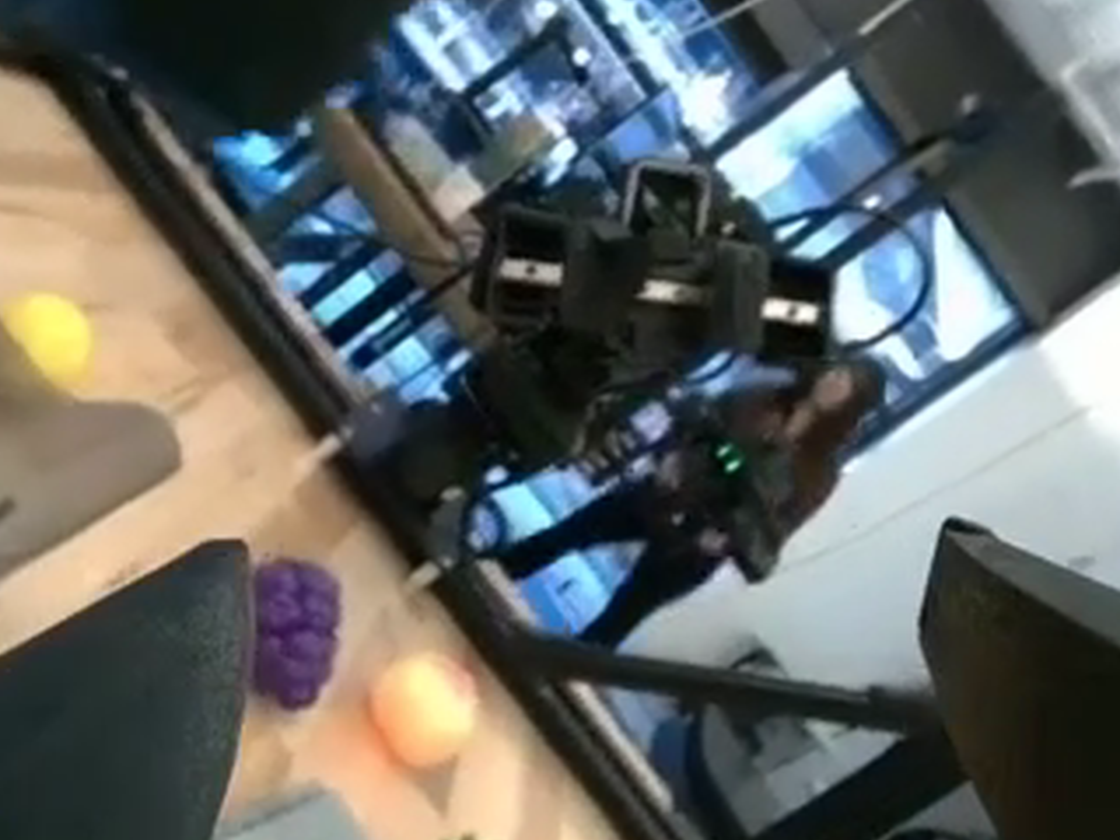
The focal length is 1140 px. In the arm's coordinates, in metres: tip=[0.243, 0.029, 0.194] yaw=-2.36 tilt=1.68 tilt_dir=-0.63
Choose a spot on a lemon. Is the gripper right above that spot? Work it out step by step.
Lemon: at (50, 327)
Going straight down, the gripper lands: below the picture
Offset right in the picture ~ -0.099 m
Offset up in the picture ~ 0.338 m
Picture right, in the arm's axes = (cos(yaw), sin(yaw)) = (cos(-2.36), sin(-2.36)) = (-0.710, -0.704)
Picture up, in the arm's axes = (-sin(yaw), cos(yaw)) = (0.704, -0.710)
Move = offset right * picture right + offset up * picture up = -0.099 * (-0.710, -0.704) + 0.338 * (0.704, -0.710) = (0.308, -0.170) m
Target = tip + move = (0.243, 0.029) + (0.308, -0.170) = (0.551, -0.141) m
Length of the move = sqrt(0.308**2 + (-0.170)**2) = 0.352 m
Lined up (within 0.02 m)? 0.352 >= 0.02, so no
